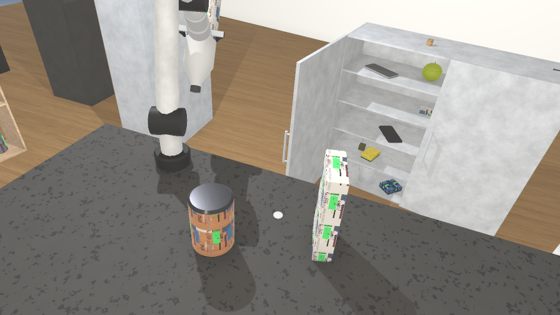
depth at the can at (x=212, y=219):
55cm
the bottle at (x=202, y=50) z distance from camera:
101cm
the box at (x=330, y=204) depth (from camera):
54cm
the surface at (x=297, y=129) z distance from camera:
141cm
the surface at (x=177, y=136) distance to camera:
76cm
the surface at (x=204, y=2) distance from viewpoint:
77cm
